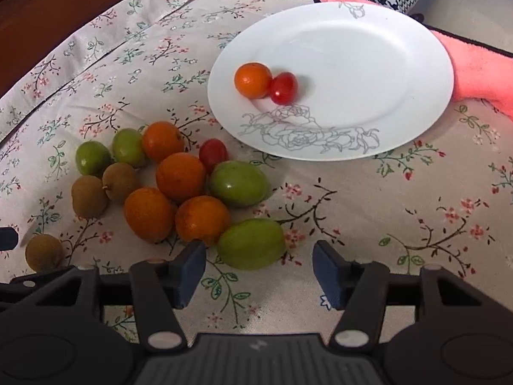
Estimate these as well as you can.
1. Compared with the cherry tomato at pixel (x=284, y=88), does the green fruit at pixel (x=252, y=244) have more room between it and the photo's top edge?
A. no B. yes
B. yes
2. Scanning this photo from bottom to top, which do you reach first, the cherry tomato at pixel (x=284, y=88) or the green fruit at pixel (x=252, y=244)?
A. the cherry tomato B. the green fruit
B. the green fruit
